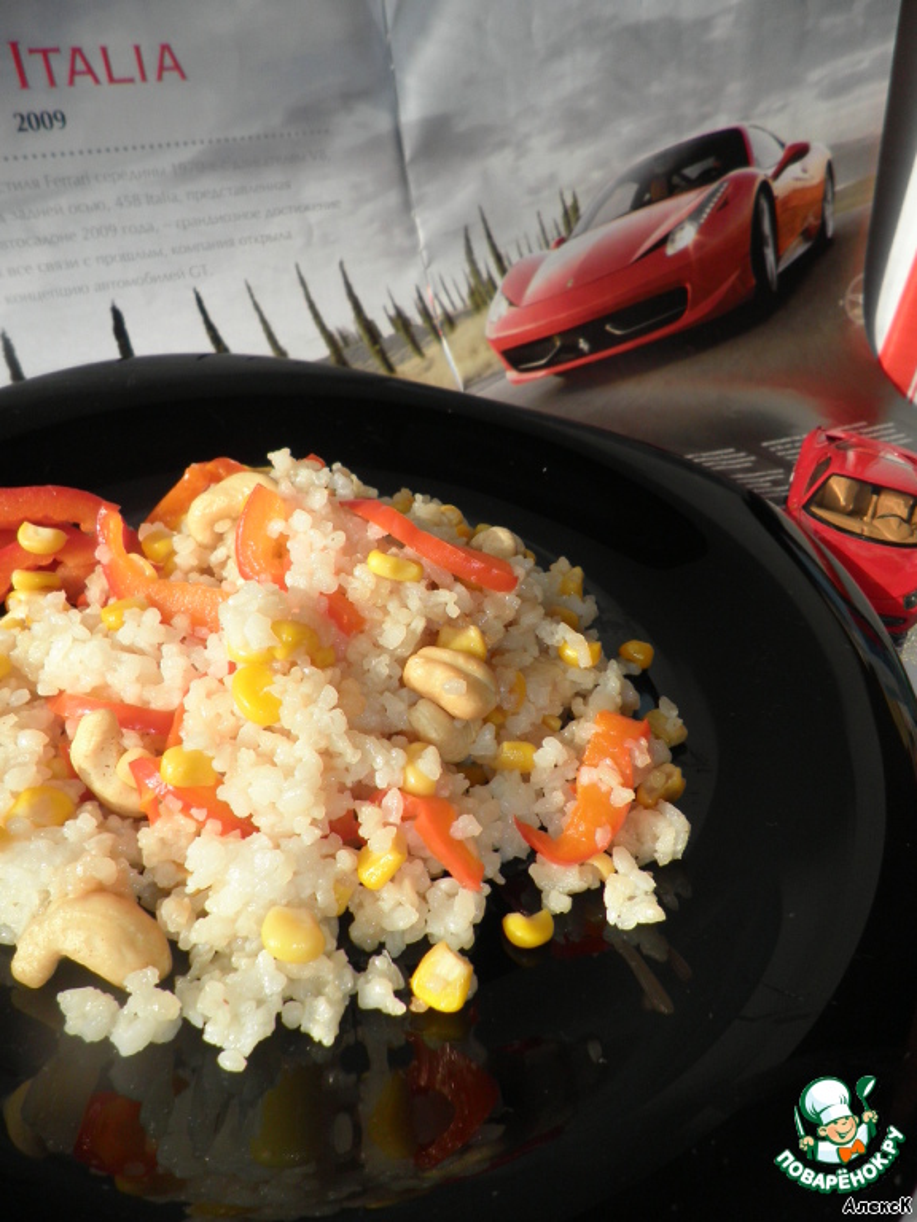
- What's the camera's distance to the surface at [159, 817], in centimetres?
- 20.8 cm
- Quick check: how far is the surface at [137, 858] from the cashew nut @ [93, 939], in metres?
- 0.019 m
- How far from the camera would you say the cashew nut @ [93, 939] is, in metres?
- 0.194 m
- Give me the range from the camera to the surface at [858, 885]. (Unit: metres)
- 0.206 m
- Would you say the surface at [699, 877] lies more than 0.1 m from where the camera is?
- yes
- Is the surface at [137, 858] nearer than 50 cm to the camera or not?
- yes
